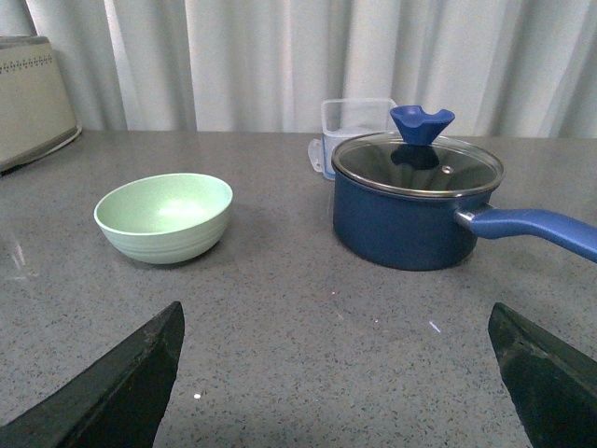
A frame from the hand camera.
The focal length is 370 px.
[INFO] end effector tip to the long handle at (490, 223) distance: 24.3 cm
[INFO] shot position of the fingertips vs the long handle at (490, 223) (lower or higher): lower
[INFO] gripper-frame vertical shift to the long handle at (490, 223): down: 7.4 cm
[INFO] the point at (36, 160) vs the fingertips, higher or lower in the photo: higher
